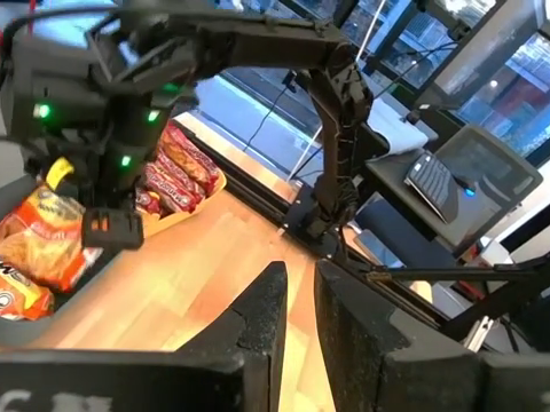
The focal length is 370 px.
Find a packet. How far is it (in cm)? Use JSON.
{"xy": [44, 234], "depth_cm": 40.5}
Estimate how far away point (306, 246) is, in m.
0.76
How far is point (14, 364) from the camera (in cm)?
3.5
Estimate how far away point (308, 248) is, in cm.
76.1
